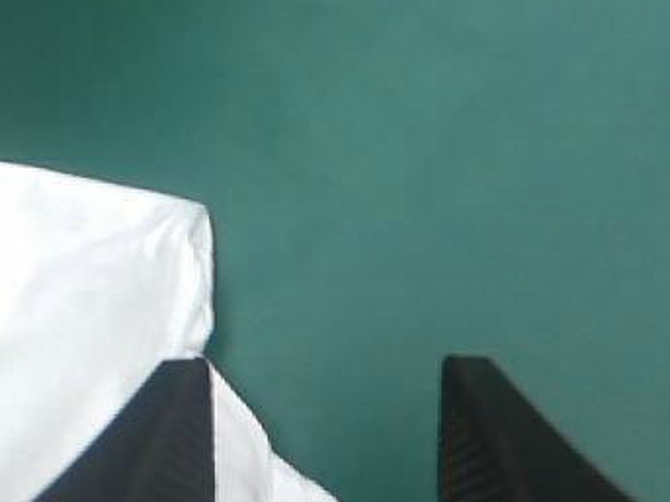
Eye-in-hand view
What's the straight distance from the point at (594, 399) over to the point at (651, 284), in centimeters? Just about 3.9 centimeters.
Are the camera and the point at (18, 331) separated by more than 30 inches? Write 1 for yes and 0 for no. 0
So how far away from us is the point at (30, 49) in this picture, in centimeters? Estimated at 31.6 centimeters.
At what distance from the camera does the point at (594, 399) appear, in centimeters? Its depth is about 29.0 centimeters.
